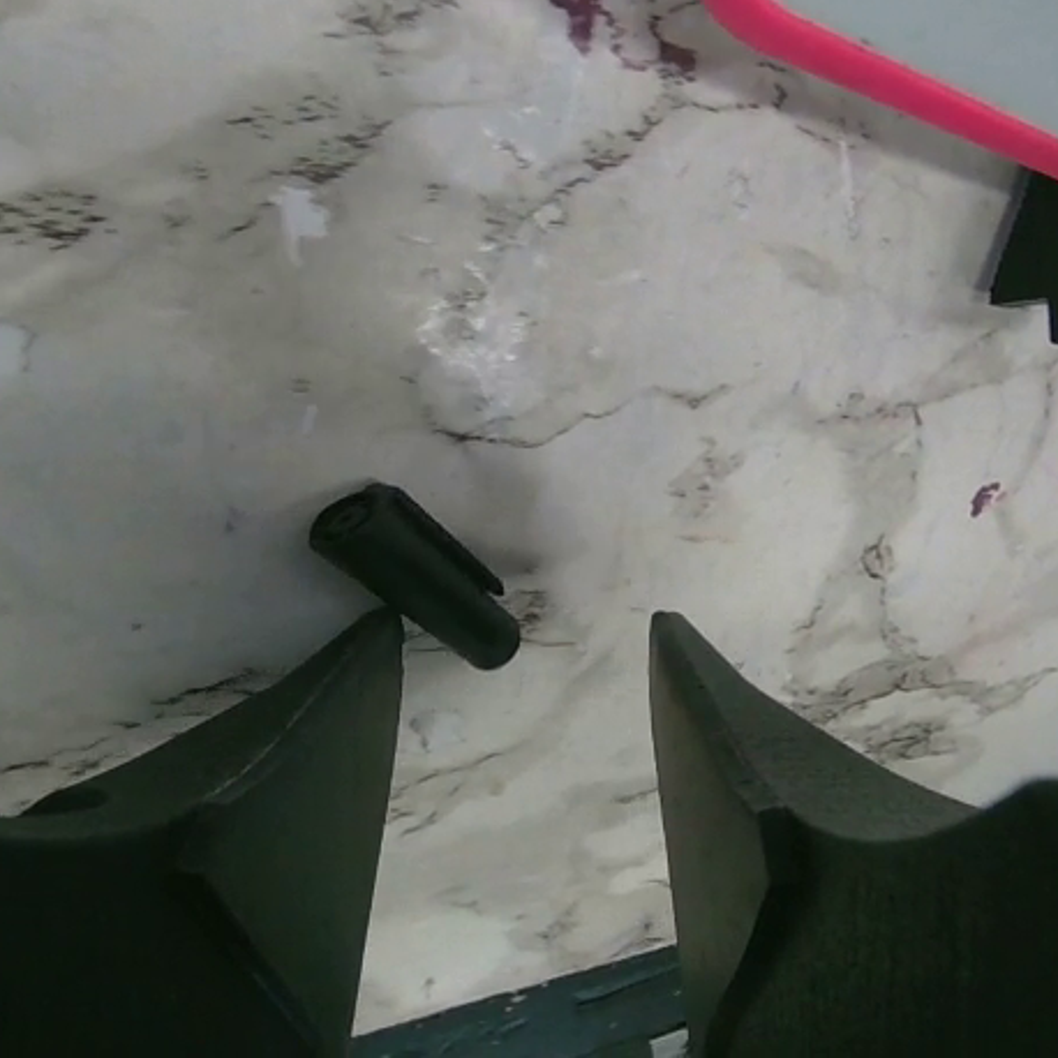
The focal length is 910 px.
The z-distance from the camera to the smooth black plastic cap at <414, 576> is 14 cm.
